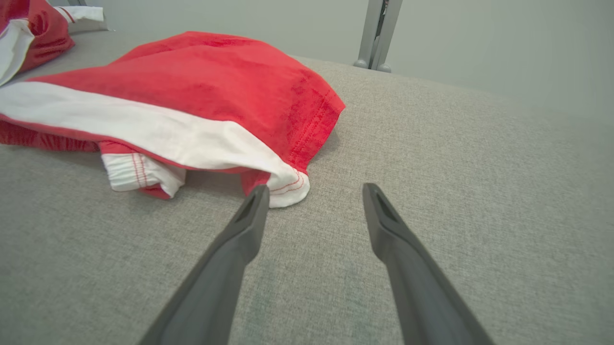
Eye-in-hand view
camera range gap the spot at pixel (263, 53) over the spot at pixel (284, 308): 8.1 cm
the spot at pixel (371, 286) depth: 13.8 cm
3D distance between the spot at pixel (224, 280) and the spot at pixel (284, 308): 7.9 cm
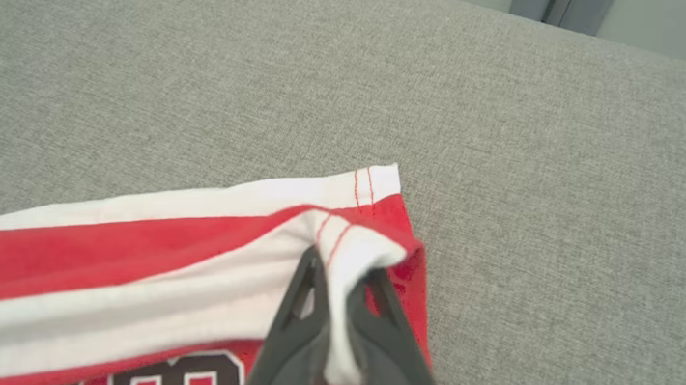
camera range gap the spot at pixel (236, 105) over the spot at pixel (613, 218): 3.1 cm
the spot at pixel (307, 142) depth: 21.1 cm
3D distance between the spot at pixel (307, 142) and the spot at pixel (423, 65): 7.6 cm
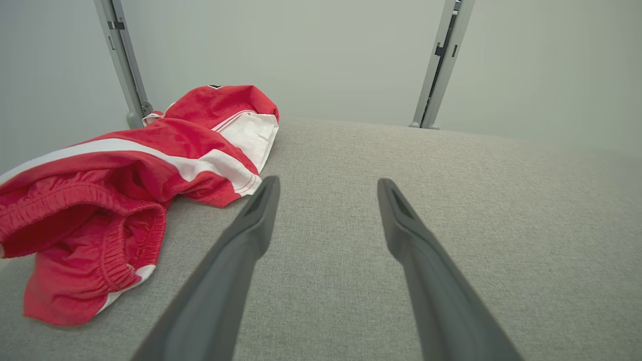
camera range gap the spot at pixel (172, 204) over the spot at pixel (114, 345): 10.3 cm
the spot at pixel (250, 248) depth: 7.5 cm
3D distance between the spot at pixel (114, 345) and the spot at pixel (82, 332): 2.9 cm
